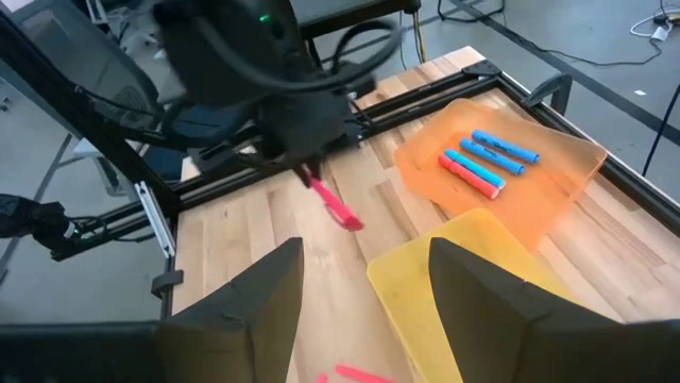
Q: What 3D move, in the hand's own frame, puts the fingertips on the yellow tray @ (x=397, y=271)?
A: 3.0 inches right, 8.9 inches down and 13.0 inches forward
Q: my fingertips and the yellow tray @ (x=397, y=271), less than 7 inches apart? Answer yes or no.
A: no
